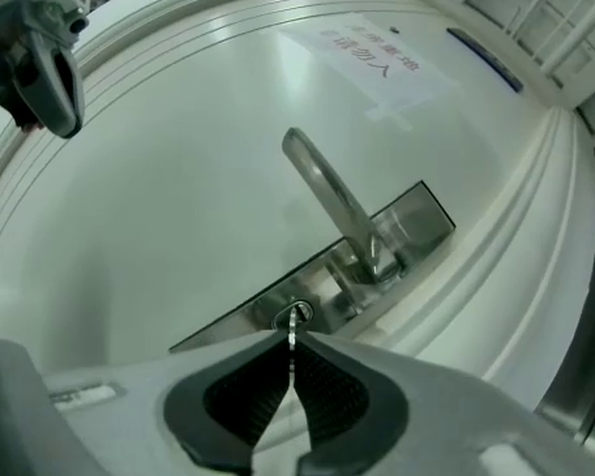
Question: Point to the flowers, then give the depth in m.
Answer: The camera can't see the flowers from here.

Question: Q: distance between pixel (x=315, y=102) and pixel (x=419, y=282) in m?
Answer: About 0.251 m apart.

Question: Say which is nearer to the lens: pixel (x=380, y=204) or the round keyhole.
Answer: The round keyhole is closer.

